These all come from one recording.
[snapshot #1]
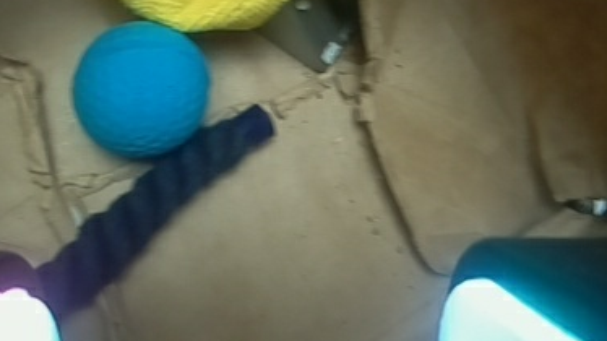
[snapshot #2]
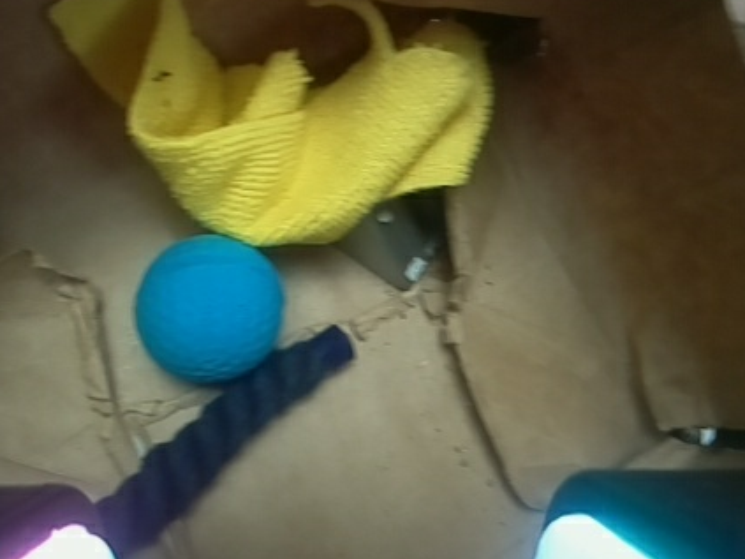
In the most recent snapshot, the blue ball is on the left.
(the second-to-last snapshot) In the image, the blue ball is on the left.
